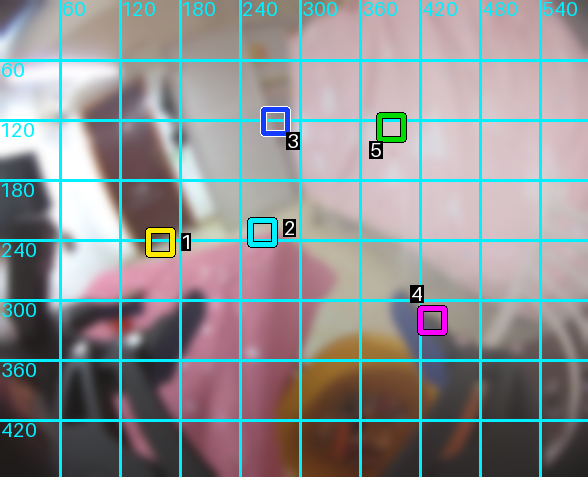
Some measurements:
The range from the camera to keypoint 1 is 8.1 feet.
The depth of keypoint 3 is 6.6 feet.
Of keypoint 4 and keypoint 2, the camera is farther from keypoint 2.
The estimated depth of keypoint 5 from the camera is 2.9 feet.
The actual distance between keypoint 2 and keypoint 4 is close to 6.6 feet.
